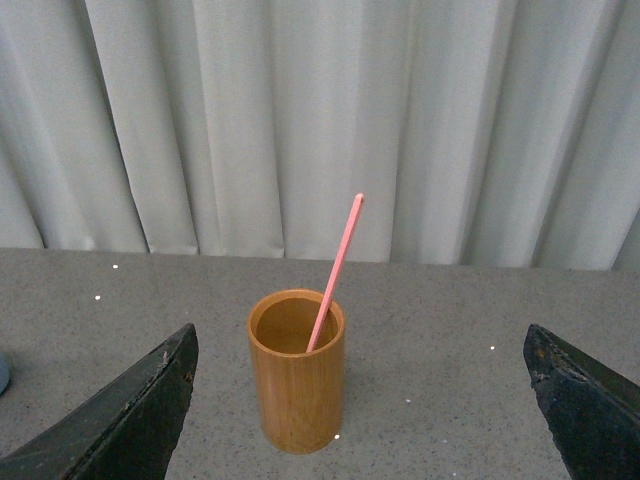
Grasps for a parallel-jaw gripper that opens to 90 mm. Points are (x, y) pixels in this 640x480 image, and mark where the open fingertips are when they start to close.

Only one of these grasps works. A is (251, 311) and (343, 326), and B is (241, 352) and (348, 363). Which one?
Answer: B

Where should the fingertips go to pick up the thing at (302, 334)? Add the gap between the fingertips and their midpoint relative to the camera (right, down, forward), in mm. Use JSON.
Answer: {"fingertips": [[243, 343], [348, 353]], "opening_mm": 90, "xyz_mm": [-21, 88, 336]}

